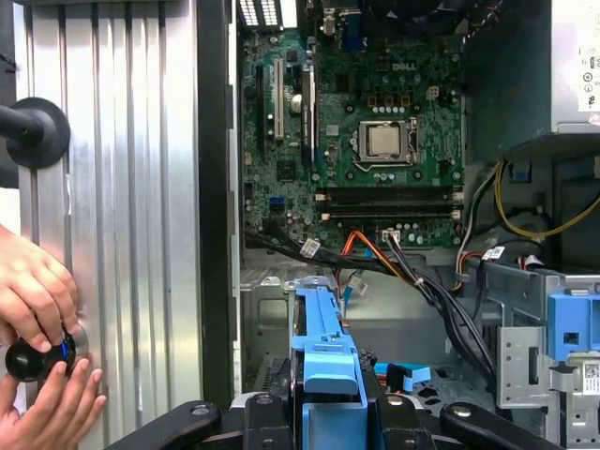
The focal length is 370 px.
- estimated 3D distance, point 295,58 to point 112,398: 17.9 inches
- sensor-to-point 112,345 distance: 17.4 inches
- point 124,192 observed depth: 17.3 inches
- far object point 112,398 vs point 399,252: Point 112,398
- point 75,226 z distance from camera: 17.4 inches
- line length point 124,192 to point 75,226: 2.9 inches
